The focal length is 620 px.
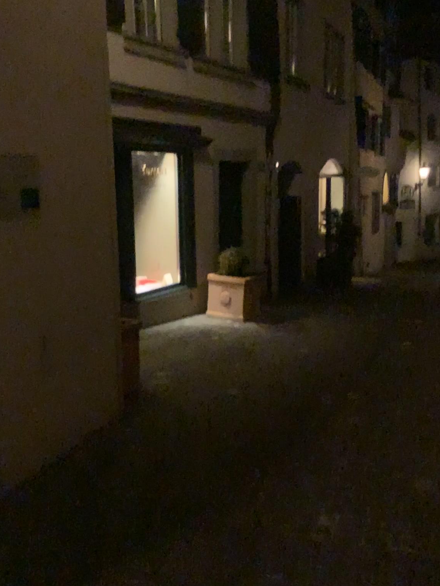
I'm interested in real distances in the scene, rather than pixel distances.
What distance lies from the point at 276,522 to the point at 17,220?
78.5 inches

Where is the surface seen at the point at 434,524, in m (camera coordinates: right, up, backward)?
(1.03, -1.12, -3.04)

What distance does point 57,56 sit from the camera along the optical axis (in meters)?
3.41

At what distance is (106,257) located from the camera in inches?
159

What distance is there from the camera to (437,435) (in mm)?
4177

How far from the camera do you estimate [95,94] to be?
382 cm

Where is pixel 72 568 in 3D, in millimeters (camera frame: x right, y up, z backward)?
(-627, -1163, -2681)

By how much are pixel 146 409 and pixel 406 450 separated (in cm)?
187

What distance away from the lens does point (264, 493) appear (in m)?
3.41

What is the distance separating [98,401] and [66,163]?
5.15 feet

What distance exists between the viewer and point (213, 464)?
147 inches

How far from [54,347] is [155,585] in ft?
4.82

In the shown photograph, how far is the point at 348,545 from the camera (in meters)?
2.89

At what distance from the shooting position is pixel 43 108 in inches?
130

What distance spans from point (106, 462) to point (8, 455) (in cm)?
67

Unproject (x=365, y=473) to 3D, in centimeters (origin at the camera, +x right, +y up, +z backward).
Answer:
(84, -104, -363)

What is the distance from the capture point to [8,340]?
10.3ft
